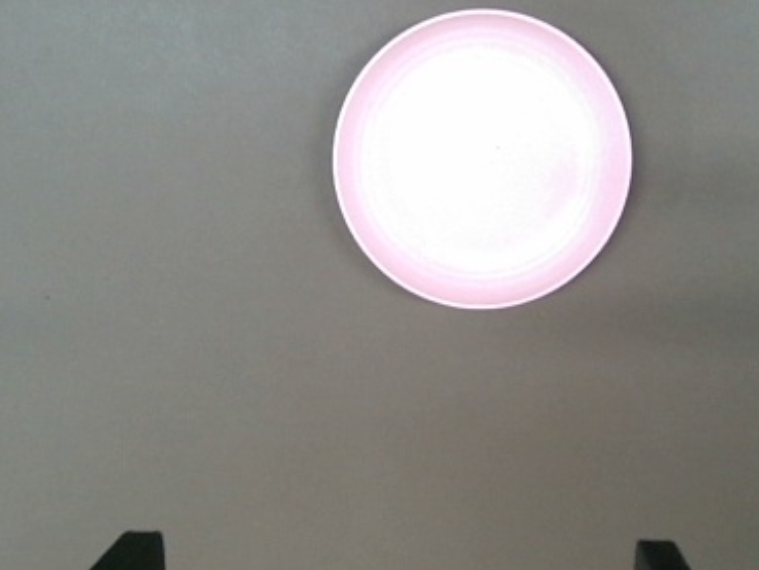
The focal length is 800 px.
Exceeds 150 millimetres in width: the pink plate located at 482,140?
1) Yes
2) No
1) Yes
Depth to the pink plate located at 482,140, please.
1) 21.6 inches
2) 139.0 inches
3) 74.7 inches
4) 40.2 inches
1) 21.6 inches
